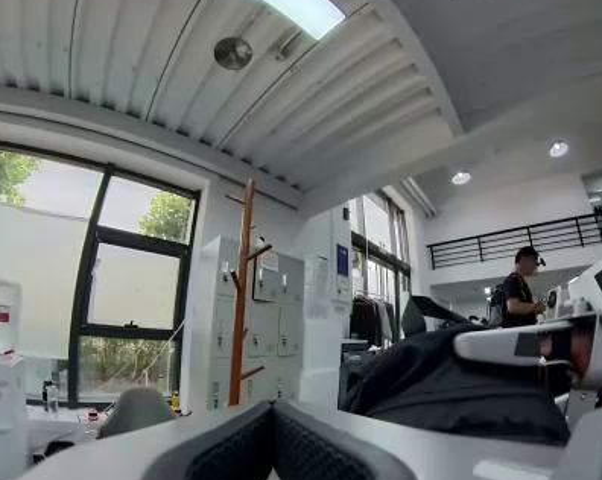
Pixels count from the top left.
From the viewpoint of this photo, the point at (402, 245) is 6.93 metres away.
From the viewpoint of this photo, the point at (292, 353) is 1.86 metres away.
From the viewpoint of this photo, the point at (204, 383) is 1.30 metres away.
